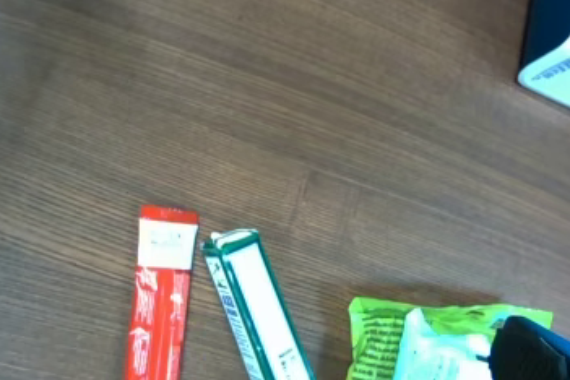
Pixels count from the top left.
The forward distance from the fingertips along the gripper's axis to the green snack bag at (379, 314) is 16.7 centimetres.
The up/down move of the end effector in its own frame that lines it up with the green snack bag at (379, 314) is 14.4 centimetres down.
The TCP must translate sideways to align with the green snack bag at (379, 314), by 8.6 centimetres to the right.
